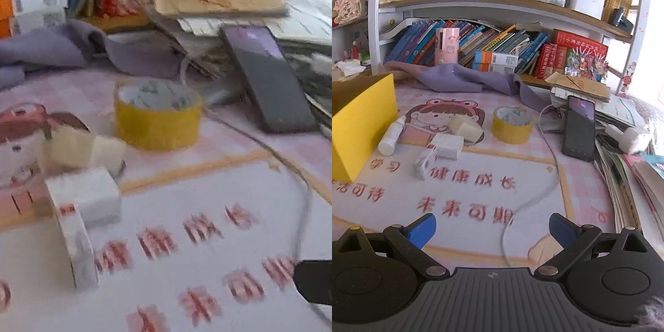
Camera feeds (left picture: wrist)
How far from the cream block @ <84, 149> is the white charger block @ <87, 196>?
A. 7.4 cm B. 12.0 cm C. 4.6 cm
C. 4.6 cm
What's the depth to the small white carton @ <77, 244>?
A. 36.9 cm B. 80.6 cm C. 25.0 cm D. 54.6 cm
C. 25.0 cm
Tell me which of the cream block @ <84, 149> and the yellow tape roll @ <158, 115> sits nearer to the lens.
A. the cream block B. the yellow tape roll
A. the cream block
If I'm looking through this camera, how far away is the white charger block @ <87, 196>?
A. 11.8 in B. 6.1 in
A. 11.8 in
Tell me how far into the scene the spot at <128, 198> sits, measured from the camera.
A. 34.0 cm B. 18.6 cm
A. 34.0 cm
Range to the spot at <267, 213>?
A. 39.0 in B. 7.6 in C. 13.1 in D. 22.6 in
C. 13.1 in
